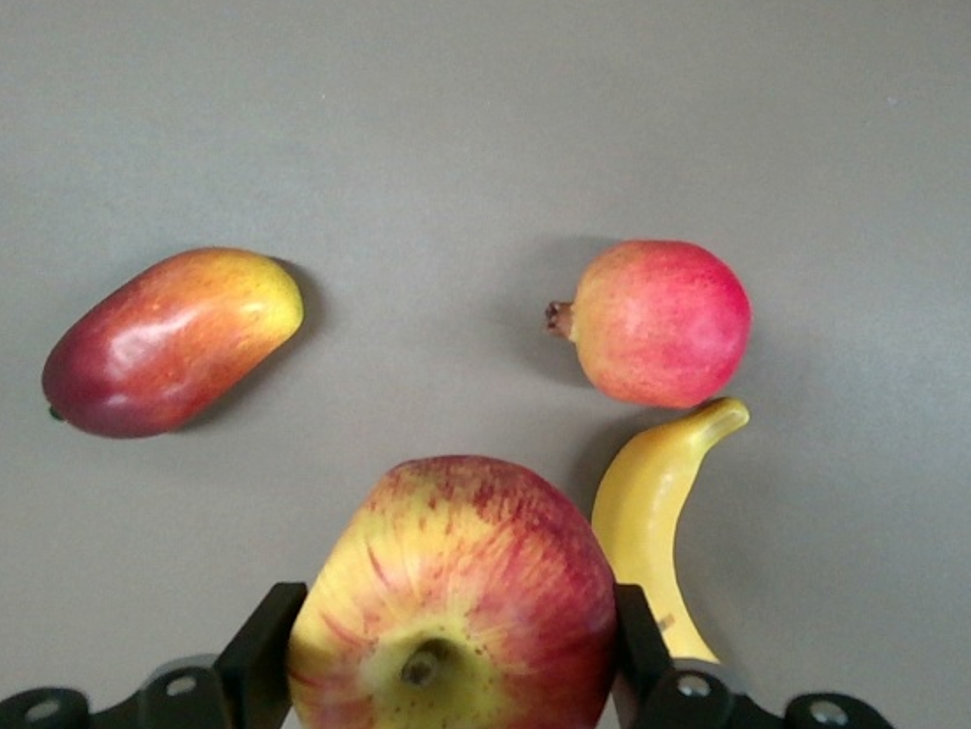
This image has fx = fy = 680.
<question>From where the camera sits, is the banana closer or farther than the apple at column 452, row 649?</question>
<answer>Farther.</answer>
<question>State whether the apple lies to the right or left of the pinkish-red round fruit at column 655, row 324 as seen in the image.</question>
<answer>Left.</answer>
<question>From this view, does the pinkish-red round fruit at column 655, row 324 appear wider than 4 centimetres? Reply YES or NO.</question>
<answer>YES.</answer>
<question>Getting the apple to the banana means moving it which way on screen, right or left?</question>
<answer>Right.</answer>
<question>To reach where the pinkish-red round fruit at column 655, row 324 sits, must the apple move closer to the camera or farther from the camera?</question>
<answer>Farther.</answer>
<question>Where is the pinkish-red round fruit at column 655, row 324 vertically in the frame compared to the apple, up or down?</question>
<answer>Up.</answer>
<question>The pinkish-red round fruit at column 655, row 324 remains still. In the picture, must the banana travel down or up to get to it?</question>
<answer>Up.</answer>
